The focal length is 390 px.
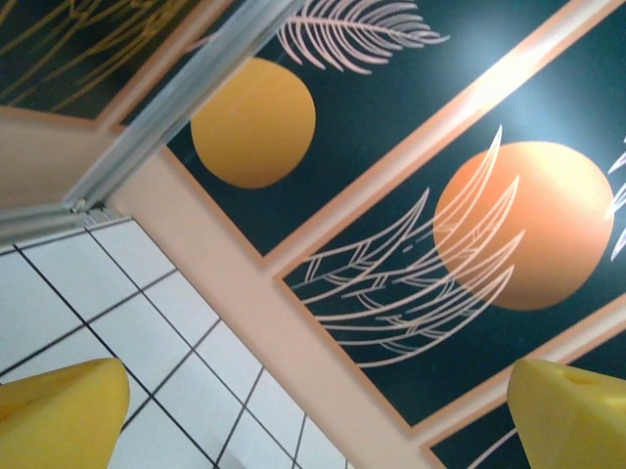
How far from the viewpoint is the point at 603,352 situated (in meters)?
0.531

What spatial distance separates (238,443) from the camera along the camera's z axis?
448mm

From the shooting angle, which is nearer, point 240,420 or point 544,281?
point 240,420

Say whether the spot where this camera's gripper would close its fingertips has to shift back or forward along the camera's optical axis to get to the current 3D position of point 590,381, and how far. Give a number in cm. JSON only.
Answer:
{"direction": "back", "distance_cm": 1.7}

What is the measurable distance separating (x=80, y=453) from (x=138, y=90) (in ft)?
1.534

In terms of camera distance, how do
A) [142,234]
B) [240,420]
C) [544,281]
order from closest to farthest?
[240,420] → [544,281] → [142,234]

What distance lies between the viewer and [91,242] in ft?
1.546

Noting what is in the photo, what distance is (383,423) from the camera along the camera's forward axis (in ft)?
1.961

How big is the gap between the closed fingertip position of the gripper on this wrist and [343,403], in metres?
0.555

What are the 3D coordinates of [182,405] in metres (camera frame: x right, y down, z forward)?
(-0.140, 0.184, 0.419)

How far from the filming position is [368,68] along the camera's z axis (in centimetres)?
49.8

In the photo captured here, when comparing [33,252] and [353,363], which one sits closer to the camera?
[33,252]

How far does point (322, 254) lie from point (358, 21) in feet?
1.020

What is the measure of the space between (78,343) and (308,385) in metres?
0.344

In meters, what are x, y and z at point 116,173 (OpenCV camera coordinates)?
(-0.277, -0.090, 0.547)

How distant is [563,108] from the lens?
1.551ft

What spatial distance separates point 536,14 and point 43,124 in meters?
0.563

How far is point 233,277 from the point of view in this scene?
1.912ft

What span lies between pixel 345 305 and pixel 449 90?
32.3cm

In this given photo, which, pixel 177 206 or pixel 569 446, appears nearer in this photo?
pixel 569 446

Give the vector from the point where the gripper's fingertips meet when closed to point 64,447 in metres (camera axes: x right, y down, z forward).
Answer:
(-0.048, 0.005, -0.022)

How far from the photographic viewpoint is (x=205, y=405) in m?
0.447

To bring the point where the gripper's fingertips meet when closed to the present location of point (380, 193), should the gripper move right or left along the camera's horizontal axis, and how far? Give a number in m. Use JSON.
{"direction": "right", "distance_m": 0.093}

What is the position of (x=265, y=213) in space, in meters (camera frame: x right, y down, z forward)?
(-0.066, -0.034, 0.557)

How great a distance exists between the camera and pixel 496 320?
544 millimetres

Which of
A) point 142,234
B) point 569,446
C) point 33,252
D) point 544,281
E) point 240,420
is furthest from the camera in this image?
point 142,234

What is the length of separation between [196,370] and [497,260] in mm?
420
